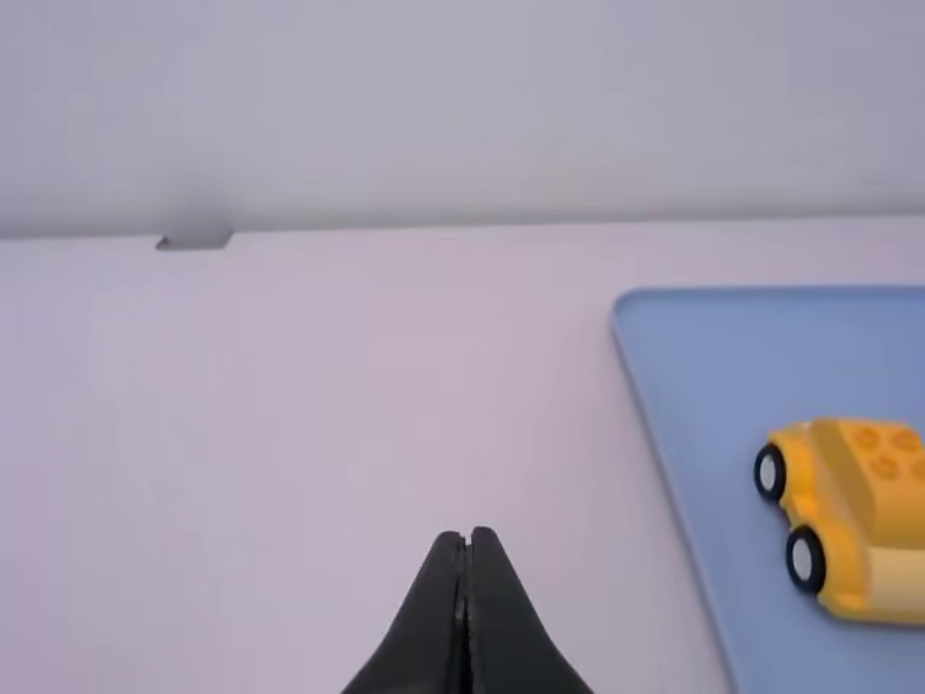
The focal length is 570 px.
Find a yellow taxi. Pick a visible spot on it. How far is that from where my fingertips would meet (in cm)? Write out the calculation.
Where the fingertips would meet: at (468, 561), depth: about 9.5 cm
Yellow taxi: at (866, 506), depth: about 22.8 cm
Forward = object depth - fingertip depth = 22.8 - 9.5 = 13.3 cm
Right of the fingertips: about 16.3 cm
Down from the fingertips: about 2.7 cm
Distance = sqrt(forward^2 + right^2 + down^2) = sqrt(13.3^2 + 16.3^2 + 2.7^2) = 21.2 cm
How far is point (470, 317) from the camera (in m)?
0.42
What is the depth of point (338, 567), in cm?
26.7
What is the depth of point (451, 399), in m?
0.35
